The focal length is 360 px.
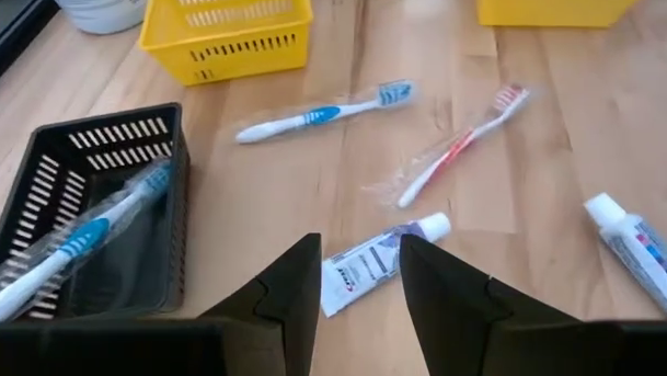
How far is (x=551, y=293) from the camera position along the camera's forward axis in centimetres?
22.6

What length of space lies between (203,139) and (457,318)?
0.956 ft

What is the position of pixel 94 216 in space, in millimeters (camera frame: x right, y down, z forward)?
(-161, 19, 236)

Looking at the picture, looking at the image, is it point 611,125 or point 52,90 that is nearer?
point 611,125

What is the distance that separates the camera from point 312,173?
0.288m

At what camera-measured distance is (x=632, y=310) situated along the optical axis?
8.57 inches

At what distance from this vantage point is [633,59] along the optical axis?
0.329 m

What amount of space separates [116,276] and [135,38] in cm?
28.9

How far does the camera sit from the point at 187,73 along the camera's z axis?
1.102 feet

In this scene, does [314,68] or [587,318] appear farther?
[314,68]

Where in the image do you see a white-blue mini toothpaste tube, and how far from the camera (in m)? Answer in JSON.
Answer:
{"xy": [377, 262], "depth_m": 0.230}

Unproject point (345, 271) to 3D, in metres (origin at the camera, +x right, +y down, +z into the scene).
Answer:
(0.008, 0.055, 0.233)

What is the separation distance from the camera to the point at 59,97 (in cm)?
35.9

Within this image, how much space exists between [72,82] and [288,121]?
251 mm

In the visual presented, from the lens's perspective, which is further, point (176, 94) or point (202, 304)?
point (176, 94)

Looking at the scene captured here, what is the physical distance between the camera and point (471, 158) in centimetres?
28.5

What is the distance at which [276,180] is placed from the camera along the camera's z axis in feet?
0.941

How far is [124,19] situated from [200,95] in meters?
0.162
